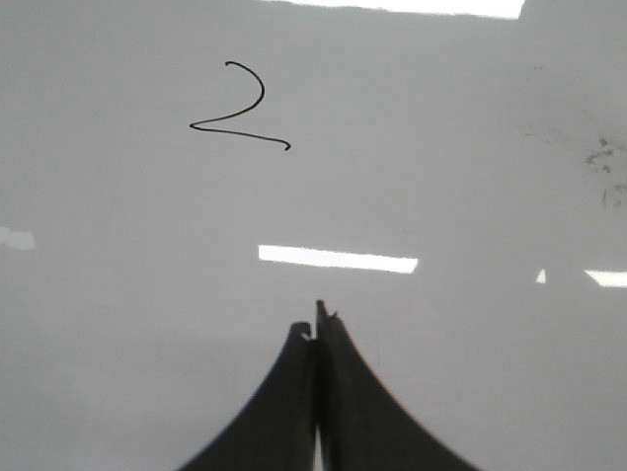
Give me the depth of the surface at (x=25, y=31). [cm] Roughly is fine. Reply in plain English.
The surface at (x=25, y=31) has a depth from the camera of 38 cm.

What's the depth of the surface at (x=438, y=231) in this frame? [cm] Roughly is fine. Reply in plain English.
The surface at (x=438, y=231) sits 38 cm from the camera.

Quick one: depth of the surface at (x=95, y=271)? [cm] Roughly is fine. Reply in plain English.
Judging by eye, the surface at (x=95, y=271) is 36 cm from the camera.

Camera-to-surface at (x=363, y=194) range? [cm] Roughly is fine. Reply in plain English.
Looking through the camera, the surface at (x=363, y=194) is about 38 cm away.

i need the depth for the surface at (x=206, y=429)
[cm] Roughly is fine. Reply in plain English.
From where the picture was taken, the surface at (x=206, y=429) is about 35 cm away.

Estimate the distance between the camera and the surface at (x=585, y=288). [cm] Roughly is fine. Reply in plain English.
In camera coordinates, the surface at (x=585, y=288) has a depth of 38 cm.

